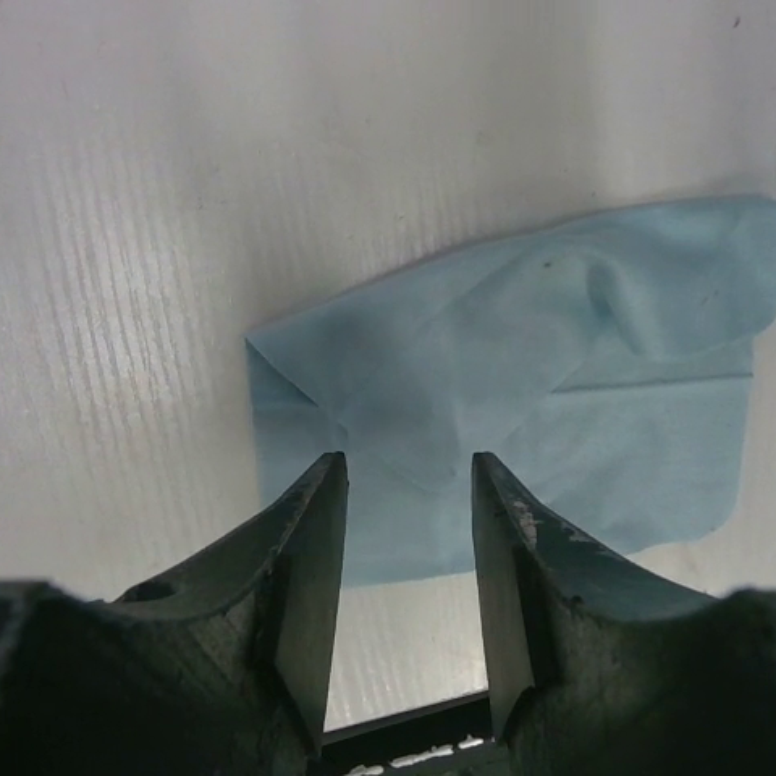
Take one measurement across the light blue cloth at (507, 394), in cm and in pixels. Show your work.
Actual size: about 13.4 cm
Opposite edges: (256, 425), (750, 365)
Size in the image = sqrt((750 - 256)^2 + (425 - 365)^2) = 498 px
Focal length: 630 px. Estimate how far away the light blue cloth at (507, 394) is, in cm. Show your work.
Distance from the camera = focal length * actual size / size in the image = 630 * 13.4 / 498 = 17.0 cm
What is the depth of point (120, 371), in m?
0.14
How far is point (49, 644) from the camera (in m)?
0.03
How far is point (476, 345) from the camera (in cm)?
15.6
